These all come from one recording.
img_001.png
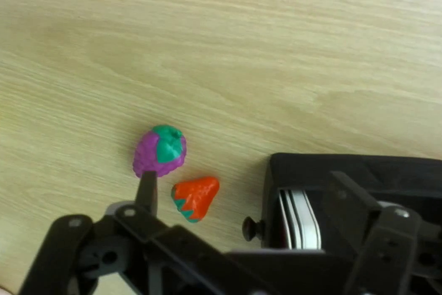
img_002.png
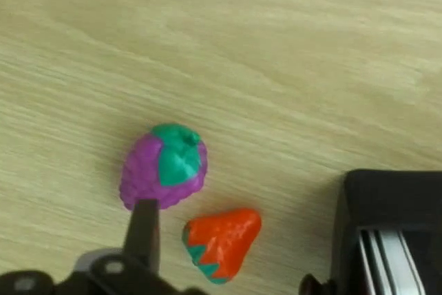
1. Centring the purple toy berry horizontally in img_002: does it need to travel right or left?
right
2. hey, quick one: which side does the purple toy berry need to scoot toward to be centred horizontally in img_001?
right
